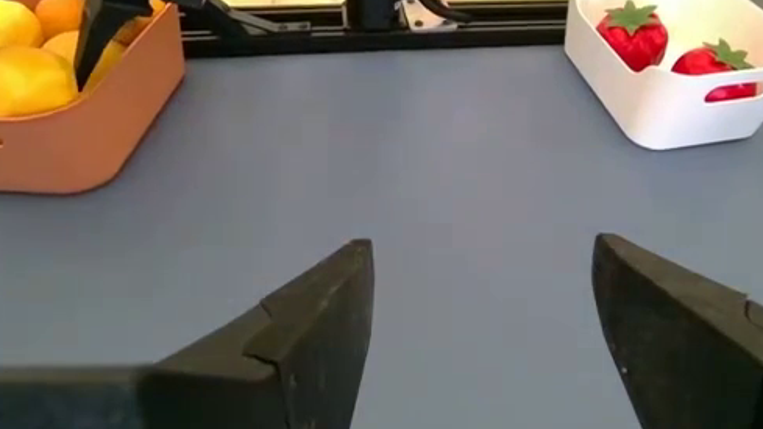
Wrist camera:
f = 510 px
To narrow the gap between the red strawberry at x=631, y=28 and the yellow dimpled lemon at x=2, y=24 by nudging only the yellow dimpled lemon, which side of the yellow dimpled lemon do you touch, left or right, in the camera's view?

Left

A person stands in front of the camera, facing it. Which of their hands, right or left, is farther from the yellow dimpled lemon?

Left

